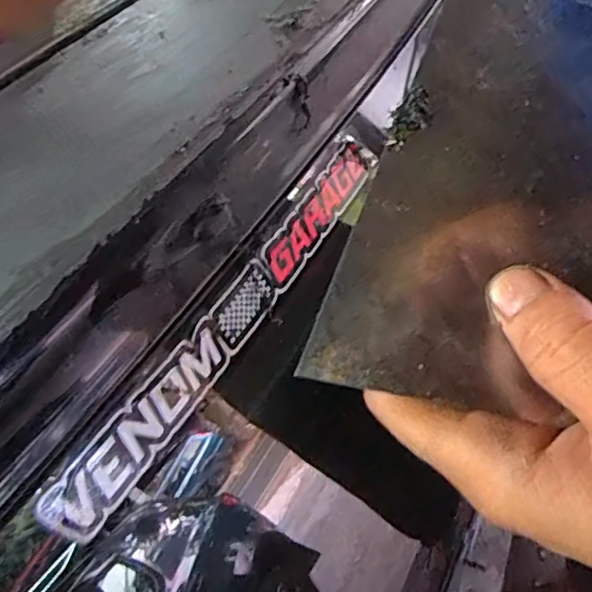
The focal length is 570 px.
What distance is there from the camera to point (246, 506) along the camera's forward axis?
750 millimetres

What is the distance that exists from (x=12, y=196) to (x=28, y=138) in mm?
42

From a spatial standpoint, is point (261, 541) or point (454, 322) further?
point (261, 541)

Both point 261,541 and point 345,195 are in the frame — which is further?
point 261,541

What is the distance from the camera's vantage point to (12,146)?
27.3 centimetres

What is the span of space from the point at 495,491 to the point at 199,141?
0.209 m

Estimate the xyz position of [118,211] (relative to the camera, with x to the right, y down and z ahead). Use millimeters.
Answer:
(-78, -37, 251)

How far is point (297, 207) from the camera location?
351 millimetres

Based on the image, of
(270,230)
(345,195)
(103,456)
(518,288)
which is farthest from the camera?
(345,195)

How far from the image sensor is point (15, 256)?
0.232 m

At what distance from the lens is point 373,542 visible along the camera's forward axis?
0.694 metres

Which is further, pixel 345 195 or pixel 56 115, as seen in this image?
pixel 345 195

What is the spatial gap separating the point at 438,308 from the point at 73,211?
16.8 cm

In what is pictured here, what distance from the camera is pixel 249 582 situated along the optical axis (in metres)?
0.677

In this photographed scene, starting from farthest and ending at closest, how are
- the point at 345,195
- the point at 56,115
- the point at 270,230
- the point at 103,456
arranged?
the point at 345,195, the point at 270,230, the point at 56,115, the point at 103,456

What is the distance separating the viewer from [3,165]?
0.265 metres

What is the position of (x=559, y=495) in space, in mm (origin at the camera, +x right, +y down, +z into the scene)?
(62, 47, 133)

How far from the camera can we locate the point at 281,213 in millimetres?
341

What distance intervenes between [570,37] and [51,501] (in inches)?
76.08

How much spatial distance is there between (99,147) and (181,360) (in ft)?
0.368

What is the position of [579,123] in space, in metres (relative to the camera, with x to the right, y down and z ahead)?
(0.869, -0.529, 1.742)

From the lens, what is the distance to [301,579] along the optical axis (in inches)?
26.57
